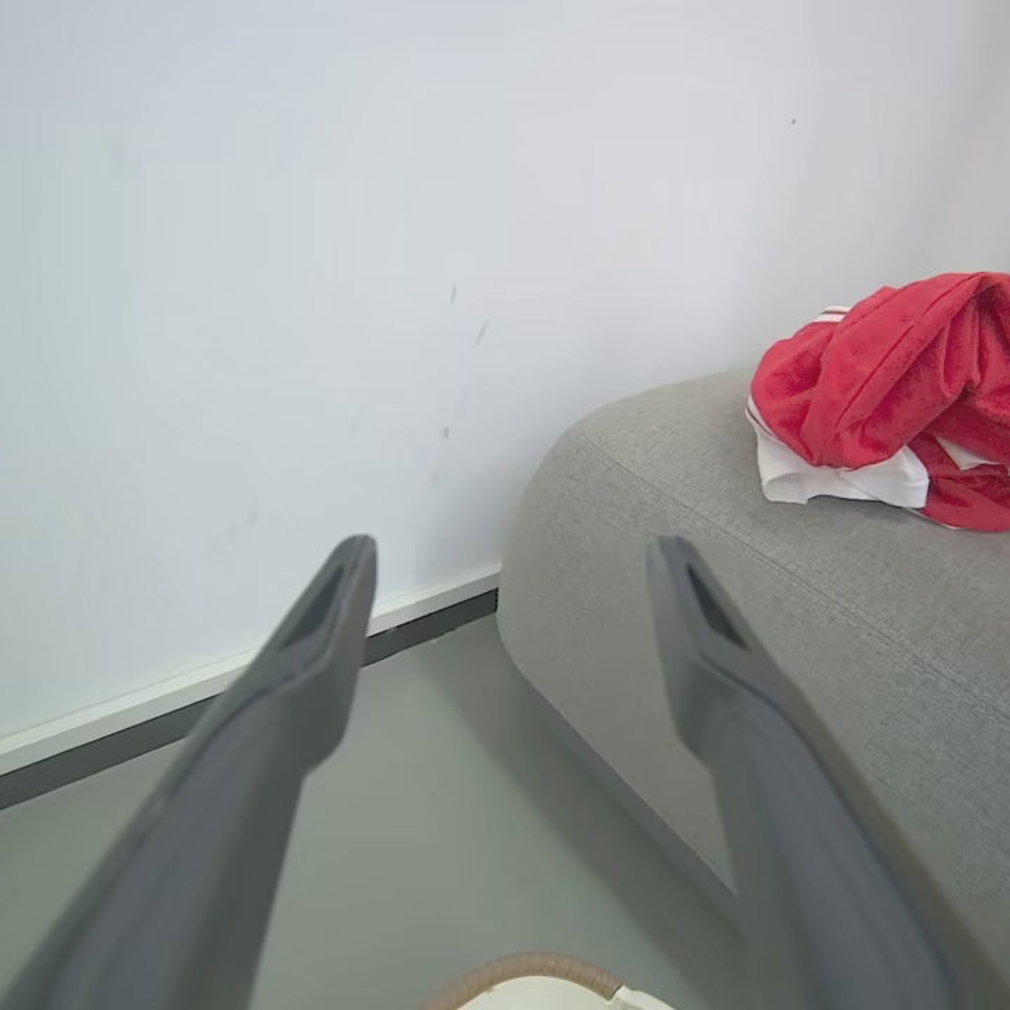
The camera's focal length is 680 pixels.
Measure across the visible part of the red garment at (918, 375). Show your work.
Physical span ≈ 15.7 cm
Edges: (880, 291), (988, 529)
Span in the image = sqrt((988 - 880)^2 + (529 - 291)^2) = 261 px
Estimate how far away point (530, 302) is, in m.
0.609
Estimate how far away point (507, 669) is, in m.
0.730
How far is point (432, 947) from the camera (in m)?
0.500
